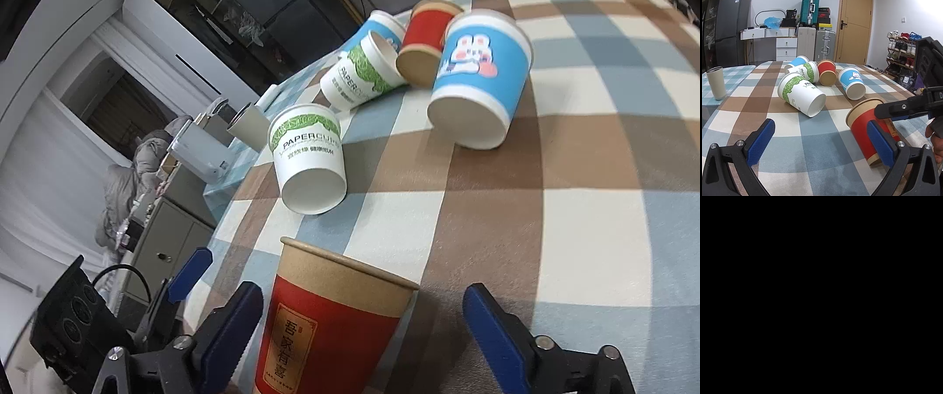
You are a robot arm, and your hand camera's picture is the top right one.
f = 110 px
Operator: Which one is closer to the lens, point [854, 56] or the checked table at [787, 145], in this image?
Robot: The checked table at [787, 145].
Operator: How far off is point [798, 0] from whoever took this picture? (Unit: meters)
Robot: 1.68 m.
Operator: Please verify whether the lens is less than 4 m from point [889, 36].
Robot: Yes.
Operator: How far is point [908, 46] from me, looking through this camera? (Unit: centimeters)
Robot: 146 cm.
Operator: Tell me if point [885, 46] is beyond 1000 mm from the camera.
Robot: Yes.
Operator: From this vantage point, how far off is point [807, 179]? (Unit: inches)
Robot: 5 in.
